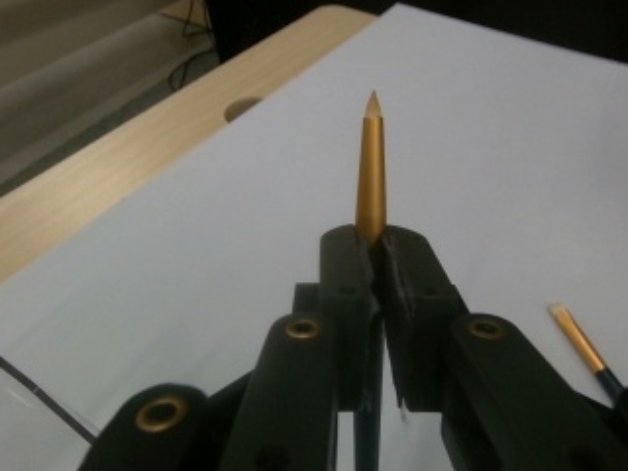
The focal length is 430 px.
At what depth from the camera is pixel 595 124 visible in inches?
13.60

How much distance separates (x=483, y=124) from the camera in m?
0.35

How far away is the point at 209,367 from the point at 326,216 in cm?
12.3

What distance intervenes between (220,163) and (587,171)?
0.910ft

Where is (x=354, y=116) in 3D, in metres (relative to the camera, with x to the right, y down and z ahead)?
(0.035, -0.102, 0.364)

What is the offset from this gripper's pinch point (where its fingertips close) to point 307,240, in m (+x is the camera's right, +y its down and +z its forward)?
(-0.018, -0.004, 0.164)

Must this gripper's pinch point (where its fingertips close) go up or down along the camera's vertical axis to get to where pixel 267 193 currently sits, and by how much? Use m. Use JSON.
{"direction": "up", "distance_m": 0.038}

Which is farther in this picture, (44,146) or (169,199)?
(44,146)

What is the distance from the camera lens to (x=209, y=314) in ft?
0.80

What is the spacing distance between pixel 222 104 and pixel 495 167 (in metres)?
0.25

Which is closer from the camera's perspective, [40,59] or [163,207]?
[163,207]

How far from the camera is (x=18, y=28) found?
1232 millimetres

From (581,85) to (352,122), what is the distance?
0.732 feet

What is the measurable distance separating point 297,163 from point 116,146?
167 millimetres

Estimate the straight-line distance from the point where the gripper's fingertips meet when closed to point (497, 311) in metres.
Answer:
0.16

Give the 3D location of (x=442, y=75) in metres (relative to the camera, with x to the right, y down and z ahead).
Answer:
(0.123, -0.153, 0.401)

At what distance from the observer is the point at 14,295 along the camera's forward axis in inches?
9.97

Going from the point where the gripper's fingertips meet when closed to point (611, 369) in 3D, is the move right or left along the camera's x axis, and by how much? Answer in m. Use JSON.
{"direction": "right", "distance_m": 0.142}

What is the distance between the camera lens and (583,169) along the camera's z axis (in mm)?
312

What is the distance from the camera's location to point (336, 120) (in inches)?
14.19

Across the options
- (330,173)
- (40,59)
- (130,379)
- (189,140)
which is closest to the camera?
(130,379)

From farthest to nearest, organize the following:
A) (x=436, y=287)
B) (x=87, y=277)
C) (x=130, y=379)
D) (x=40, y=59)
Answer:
1. (x=40, y=59)
2. (x=87, y=277)
3. (x=130, y=379)
4. (x=436, y=287)

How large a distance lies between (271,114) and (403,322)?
1.052ft

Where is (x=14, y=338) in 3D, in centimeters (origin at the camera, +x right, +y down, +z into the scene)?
(-16.2, 5.6, 23.5)

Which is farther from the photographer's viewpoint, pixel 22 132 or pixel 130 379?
pixel 22 132

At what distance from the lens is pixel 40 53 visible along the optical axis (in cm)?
130.4

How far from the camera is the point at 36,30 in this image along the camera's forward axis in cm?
127.0
